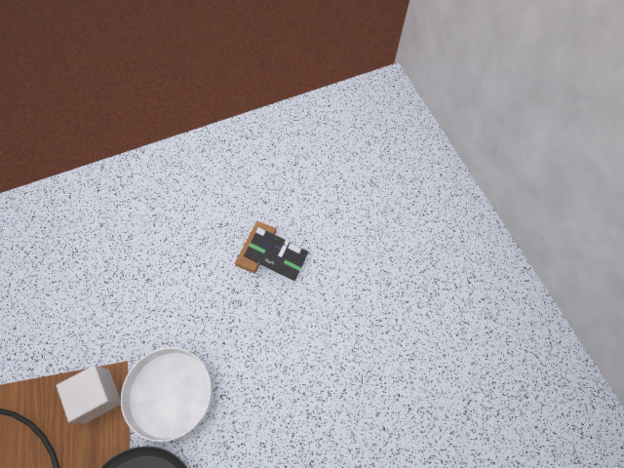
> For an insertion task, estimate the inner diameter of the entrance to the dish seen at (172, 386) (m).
about 0.114 meters
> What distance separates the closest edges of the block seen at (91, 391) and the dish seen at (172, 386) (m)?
about 0.008 meters
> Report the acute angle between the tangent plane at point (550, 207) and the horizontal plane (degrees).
about 90°
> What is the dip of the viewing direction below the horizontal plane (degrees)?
about 66°
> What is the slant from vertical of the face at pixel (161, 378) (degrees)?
about 90°
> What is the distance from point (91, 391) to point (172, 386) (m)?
about 0.101 meters
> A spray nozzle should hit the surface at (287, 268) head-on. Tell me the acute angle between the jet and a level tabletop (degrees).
about 78°
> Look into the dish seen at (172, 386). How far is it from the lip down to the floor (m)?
about 0.024 meters
